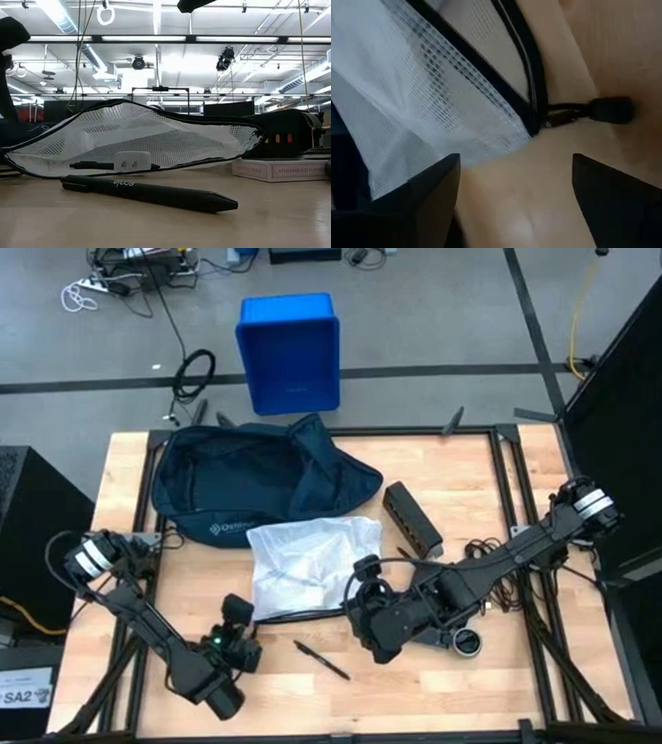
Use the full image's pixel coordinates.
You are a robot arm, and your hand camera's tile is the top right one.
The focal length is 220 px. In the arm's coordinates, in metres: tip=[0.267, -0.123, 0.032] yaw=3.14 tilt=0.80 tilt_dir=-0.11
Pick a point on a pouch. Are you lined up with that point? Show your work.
Pouch: pixel (434, 89)
Spot straight below the gripper: (552, 145)
Gap right in the picture ≈ -0.042 m
Gap up in the picture ≈ 0.035 m
Picture right, in the arm's axes = (cos(yaw), sin(yaw)) = (cos(3.14), sin(3.14)) = (-1.000, 0.002)
Picture up, in the arm's axes = (-sin(yaw), cos(yaw)) = (-0.002, -1.000)
Move = gap right × picture right + gap up × picture up = -0.042 × (-1.000, 0.002) + 0.035 × (-0.002, -1.000) = (0.042, -0.035) m
New position = tip + move = (0.267, -0.123) + (0.042, -0.035) = (0.309, -0.158) m
Distance to move = √(0.042² + (-0.035)²) = 0.055 m
Lined up (within 0.02 m)? 0.055 ≥ 0.02, so no
